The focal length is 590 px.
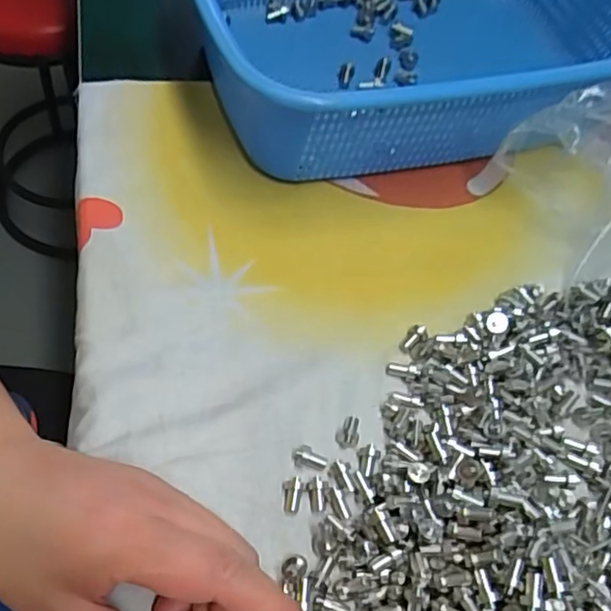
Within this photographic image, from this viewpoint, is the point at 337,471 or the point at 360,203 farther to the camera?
the point at 360,203

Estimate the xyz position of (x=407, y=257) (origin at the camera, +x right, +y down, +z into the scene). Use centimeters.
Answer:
(5.4, -2.4, 35.4)

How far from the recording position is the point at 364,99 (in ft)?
1.047

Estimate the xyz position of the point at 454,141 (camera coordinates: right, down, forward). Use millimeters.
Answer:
(82, -90, 381)

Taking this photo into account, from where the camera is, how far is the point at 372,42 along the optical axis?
1.501ft

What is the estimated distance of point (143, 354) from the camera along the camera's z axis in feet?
0.955

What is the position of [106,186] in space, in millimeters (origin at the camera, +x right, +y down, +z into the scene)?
(-122, -70, 357)

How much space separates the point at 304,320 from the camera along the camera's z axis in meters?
0.323

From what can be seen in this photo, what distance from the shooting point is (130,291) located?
1.025 ft

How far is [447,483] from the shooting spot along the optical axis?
26.8cm

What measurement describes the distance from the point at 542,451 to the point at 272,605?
0.546ft

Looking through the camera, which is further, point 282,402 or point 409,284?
point 409,284

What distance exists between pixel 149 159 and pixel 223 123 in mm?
56

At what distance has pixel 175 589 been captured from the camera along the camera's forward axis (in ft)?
0.576

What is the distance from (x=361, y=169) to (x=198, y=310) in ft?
0.449

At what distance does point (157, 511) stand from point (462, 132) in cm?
28.1

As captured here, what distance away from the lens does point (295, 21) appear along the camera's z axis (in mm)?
470

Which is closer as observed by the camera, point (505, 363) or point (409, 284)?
point (505, 363)

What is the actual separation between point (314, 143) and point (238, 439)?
0.171m

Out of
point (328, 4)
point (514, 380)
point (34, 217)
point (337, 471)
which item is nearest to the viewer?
point (337, 471)

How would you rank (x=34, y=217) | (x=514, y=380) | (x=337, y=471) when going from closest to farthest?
(x=337, y=471) < (x=514, y=380) < (x=34, y=217)

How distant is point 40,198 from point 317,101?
3.396ft

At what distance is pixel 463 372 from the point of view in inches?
12.22
